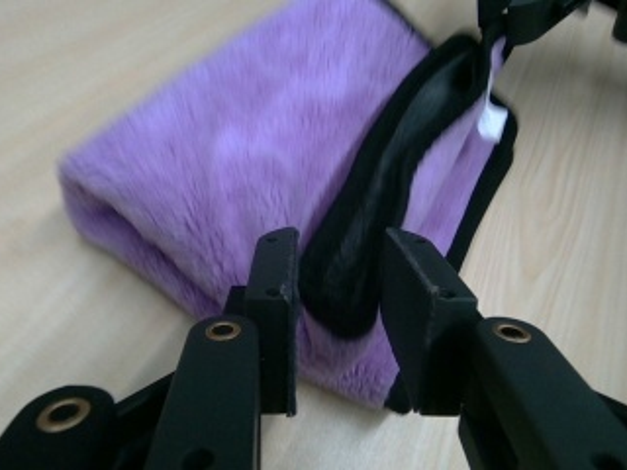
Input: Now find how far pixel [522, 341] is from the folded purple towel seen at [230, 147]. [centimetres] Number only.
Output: 14.4
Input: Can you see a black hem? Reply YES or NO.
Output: YES
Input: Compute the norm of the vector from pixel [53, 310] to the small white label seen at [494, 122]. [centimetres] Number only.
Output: 23.7
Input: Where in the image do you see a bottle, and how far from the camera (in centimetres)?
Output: No bottle visible
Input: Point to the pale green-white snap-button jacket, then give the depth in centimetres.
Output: Not in view
